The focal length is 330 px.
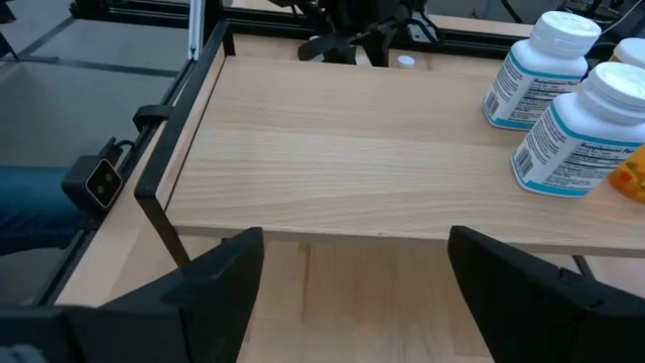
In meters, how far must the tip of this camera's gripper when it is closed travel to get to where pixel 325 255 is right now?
0.245

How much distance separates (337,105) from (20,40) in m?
2.803

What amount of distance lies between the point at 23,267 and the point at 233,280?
4.807 feet

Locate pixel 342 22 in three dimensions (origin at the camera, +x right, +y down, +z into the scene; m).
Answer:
(0.026, -0.216, 0.440)

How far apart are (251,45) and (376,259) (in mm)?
475

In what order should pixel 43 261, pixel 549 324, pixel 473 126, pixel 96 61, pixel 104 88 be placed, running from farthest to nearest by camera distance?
1. pixel 96 61
2. pixel 104 88
3. pixel 43 261
4. pixel 473 126
5. pixel 549 324

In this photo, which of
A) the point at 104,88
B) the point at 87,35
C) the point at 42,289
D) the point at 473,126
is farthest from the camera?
the point at 87,35

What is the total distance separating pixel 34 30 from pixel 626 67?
3062mm

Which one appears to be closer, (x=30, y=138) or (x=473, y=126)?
(x=473, y=126)

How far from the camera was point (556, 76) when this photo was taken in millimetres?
232

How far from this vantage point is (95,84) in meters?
1.865

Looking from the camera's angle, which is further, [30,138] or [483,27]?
[30,138]

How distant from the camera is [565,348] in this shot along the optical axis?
0.061m

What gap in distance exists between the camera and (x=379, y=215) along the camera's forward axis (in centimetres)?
20.7

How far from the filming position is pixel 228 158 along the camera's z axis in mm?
229

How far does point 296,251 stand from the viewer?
347mm

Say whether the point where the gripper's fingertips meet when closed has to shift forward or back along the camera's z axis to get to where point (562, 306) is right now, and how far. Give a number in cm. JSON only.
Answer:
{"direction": "back", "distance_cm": 4.8}

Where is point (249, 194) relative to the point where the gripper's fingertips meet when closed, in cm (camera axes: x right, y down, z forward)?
(-5.8, -1.1, 10.2)

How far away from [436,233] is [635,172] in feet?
0.511

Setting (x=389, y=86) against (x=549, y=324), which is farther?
(x=389, y=86)

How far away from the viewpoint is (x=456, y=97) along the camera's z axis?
297mm

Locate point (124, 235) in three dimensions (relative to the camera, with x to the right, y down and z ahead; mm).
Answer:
(-211, 56, 344)

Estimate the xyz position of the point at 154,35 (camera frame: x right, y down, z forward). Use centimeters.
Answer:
(-117.0, -102.0, 224.9)

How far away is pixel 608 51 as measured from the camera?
0.626m

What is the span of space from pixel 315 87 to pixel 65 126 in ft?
6.150

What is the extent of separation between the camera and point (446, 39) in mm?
662

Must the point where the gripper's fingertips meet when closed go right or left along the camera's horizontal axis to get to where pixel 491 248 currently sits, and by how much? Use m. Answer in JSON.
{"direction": "right", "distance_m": 0.033}
